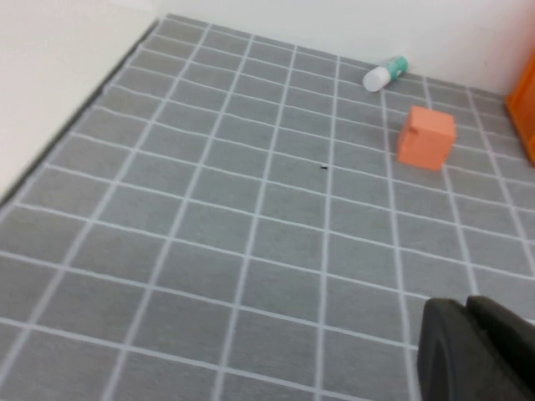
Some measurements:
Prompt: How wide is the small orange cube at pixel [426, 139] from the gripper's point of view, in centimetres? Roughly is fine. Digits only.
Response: 4

